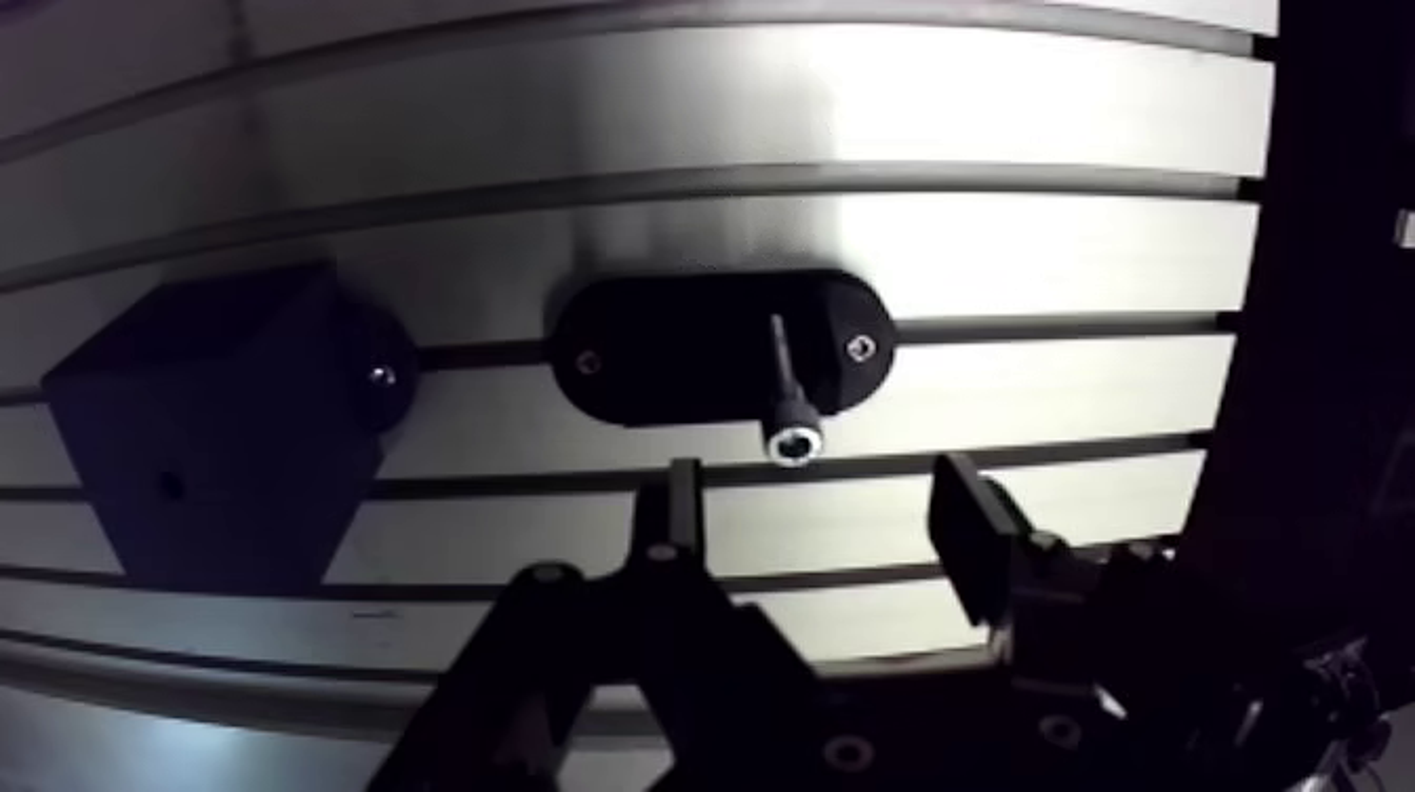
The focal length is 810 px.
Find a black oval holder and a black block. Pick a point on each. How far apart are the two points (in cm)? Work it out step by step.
Black oval holder: at (716, 348), depth ~ 22.9 cm
Black block: at (198, 443), depth ~ 18.6 cm
Gap in the image plane ~ 14.0 cm
Depth gap = 22.9 - 18.6 = 4.3 cm
Total distance = sqrt(gap in the image plane**2 + depth gap**2) = sqrt(14.0**2 + 4.3**2) = 14.6 cm
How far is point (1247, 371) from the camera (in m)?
0.31
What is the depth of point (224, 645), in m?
0.32
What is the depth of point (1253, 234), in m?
0.24
